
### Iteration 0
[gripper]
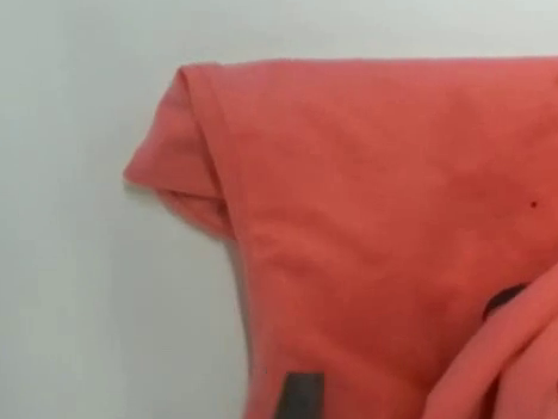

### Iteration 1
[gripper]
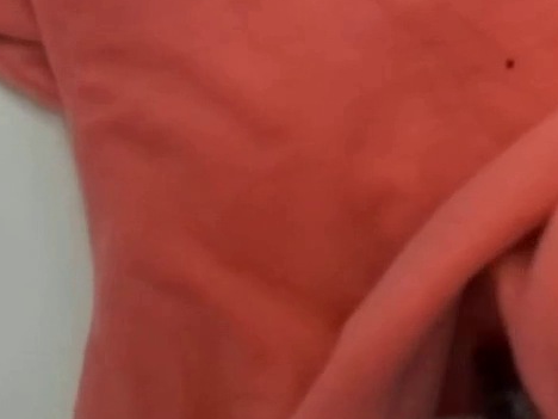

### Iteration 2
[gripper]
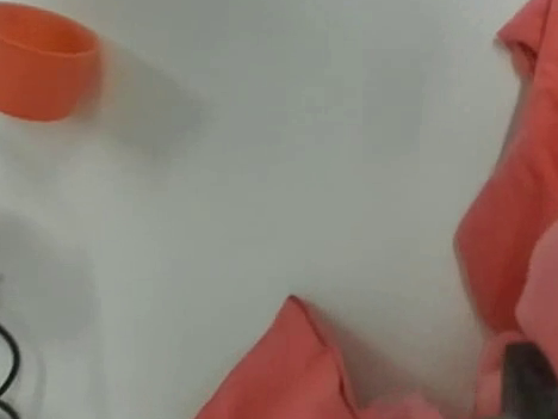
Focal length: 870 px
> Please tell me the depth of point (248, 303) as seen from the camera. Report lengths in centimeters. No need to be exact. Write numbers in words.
Forty-seven centimetres.
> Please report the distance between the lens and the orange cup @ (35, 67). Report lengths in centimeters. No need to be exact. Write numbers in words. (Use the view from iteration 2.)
Forty-four centimetres.
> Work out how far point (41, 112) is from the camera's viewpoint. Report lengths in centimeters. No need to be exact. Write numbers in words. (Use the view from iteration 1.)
Twenty-one centimetres.
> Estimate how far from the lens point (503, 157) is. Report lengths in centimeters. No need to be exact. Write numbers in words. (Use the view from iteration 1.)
Fifteen centimetres.
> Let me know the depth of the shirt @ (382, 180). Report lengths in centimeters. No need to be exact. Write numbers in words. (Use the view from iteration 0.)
Twenty-six centimetres.
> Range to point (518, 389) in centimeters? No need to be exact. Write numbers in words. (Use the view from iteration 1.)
Fourteen centimetres.
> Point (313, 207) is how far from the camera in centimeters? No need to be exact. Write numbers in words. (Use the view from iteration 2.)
Forty-five centimetres.
